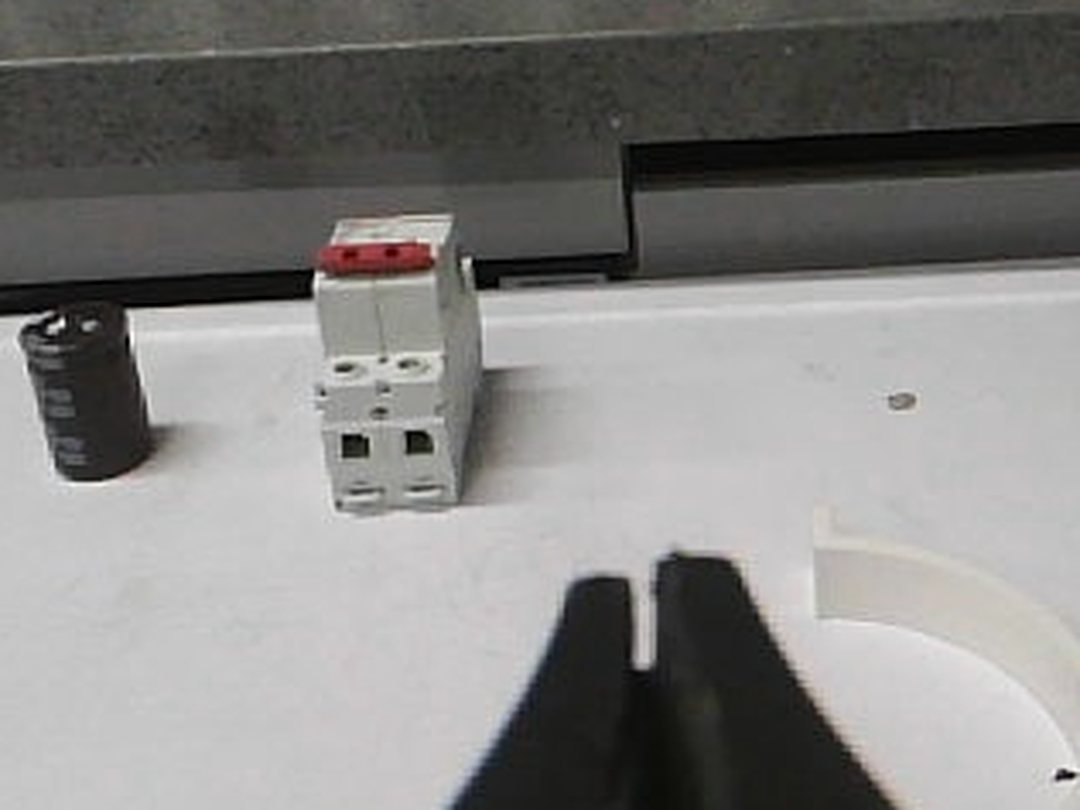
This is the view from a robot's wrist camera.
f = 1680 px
From one end to the other, the black cylinder is roughly 53 millimetres.
Relative to the camera, the black cylinder sits at a depth of 488 millimetres.
